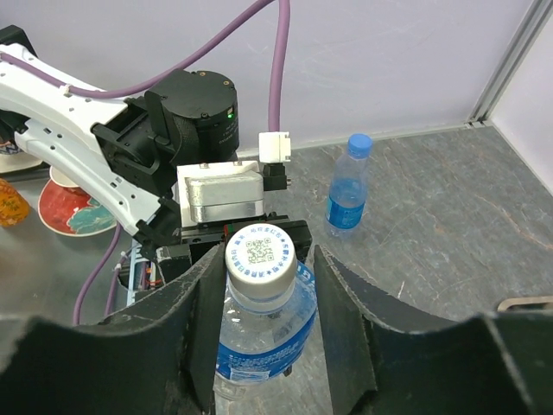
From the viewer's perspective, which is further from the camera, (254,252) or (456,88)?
(456,88)

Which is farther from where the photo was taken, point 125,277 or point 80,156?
point 125,277

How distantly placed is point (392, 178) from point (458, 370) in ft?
2.365

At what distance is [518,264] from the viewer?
0.592 metres

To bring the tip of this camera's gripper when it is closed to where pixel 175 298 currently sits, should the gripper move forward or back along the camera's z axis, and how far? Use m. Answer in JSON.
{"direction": "back", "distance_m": 0.059}

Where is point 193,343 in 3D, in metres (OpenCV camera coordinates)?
(-0.020, 0.034, 0.084)

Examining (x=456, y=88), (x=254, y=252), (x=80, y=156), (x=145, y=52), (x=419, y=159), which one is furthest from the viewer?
(x=456, y=88)

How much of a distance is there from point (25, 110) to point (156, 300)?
38.4 centimetres

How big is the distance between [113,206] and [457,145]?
73.0cm

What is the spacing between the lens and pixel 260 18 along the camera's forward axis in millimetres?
603

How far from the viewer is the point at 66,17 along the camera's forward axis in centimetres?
55.1

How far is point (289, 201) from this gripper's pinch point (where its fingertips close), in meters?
0.539

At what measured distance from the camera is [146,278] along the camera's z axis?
1.939 feet

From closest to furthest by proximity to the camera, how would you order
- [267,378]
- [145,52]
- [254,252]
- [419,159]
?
[254,252]
[267,378]
[145,52]
[419,159]

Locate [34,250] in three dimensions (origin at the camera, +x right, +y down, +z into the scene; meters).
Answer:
(-0.447, 0.078, 0.622)

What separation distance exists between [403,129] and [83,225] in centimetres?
77.5

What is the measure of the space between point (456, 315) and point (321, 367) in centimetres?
23.7

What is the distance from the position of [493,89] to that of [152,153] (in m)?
0.834

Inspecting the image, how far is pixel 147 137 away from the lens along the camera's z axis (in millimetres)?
317

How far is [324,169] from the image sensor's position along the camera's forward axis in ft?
2.419

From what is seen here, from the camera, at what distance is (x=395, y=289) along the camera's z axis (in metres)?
0.571

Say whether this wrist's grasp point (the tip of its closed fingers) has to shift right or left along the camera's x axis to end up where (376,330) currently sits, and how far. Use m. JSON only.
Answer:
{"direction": "right", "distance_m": 0.021}

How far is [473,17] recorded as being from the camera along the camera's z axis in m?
0.669

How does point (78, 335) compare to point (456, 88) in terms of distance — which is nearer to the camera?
point (78, 335)

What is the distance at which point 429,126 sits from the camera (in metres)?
0.865

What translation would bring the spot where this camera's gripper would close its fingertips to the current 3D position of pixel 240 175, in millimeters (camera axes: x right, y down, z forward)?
(-17, -39, 41)

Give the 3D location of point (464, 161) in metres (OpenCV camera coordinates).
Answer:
(0.421, -0.105, 0.746)
